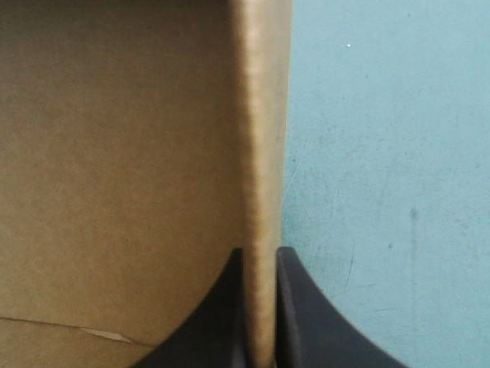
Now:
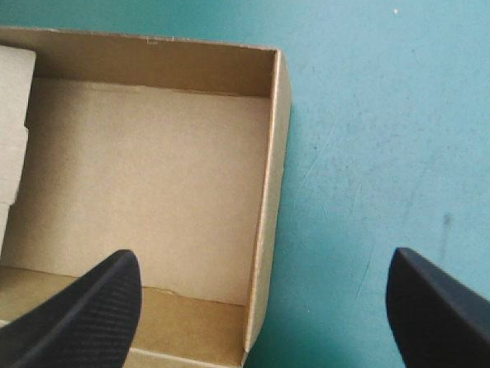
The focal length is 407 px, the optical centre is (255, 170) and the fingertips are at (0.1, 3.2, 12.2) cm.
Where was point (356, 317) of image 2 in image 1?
[348, 310]
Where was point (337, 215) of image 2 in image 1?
[320, 218]
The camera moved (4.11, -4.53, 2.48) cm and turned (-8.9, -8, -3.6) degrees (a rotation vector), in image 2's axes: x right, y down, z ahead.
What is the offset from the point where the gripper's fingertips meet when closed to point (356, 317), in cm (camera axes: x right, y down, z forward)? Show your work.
Same point in image 1: (348, 310)
Lens distortion: small
Without the rotation = (348, 310) rotated by (8.9, 8, 3.6) degrees = (398, 254)
Shift in y = 254 - 317 = -63 px
Pixels from centre = 254 - 170 = 84 px
Depth = (focal length * move down - pixels from centre * move ahead) / shift = (407 * (-4.53) - 84 * 2.48) / (-63) = (-1843.71 - 208.32) / (-63) = -2052.03 / (-63) = 32.6 cm
Right of the camera = (x - centre x) * depth / focal length = (356 - 255) * 32.6 / 407 = 8.1 cm
Down from the camera = (y - centre y) * depth / focal length = (317 - 170) * 32.6 / 407 = 11.8 cm
From the fingertips = (right, down, depth) - fingertips = (8.1, 11.8, 32.6) - (0.1, 3.2, 12.2) = (8.0, 8.6, 20.4) cm
Between the fingers? no
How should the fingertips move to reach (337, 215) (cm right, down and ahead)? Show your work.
Same point in image 1: (320, 218)
Lens distortion: small
Without the rotation = (320, 218) rotated by (8.9, 8, 3.6) degrees = (378, 161)
Shift in y = 161 - 215 = -54 px
Pixels from centre = 161 - 170 = -9 px
Depth = (focal length * move down - pixels from centre * move ahead) / shift = (407 * (-4.53) - (-9) * 2.48) / (-54) = (-1843.71 - (-22.32)) / (-54) = -1821.39 / (-54) = 33.7 cm
Right of the camera = (x - centre x) * depth / focal length = (337 - 255) * 33.7 / 407 = 6.8 cm
Down from the camera = (y - centre y) * depth / focal length = (215 - 170) * 33.7 / 407 = 3.7 cm
From the fingertips = (right, down, depth) - fingertips = (6.8, 3.7, 33.7) - (0.1, 3.2, 12.2) = (6.7, 0.5, 21.5) cm
Between the fingers? no
